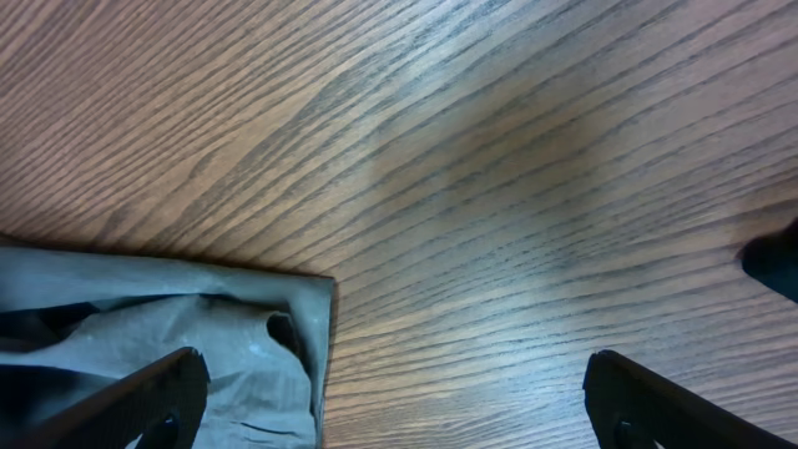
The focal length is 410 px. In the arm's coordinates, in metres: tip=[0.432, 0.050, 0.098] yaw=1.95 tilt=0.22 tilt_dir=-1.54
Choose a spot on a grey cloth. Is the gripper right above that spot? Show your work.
Grey cloth: at (176, 303)
Where the gripper would land: (442, 223)
Gap right in the picture ≈ -0.143 m
Gap up in the picture ≈ -0.055 m
Picture right, in the arm's axes = (cos(yaw), sin(yaw)) = (cos(1.95), sin(1.95)) = (-0.370, 0.929)
Picture up, in the arm's axes = (-sin(yaw), cos(yaw)) = (-0.929, -0.370)
Move = gap right × picture right + gap up × picture up = -0.143 × (-0.370, 0.929) + (-0.055) × (-0.929, -0.370) = (0.104, -0.112) m
Goal = tip + move = (0.432, 0.050) + (0.104, -0.112) = (0.536, -0.062) m
Distance to move = √(0.104² + (-0.112)²) = 0.153 m
Lined up (within 0.02 m)? 0.153 ≥ 0.02, so no
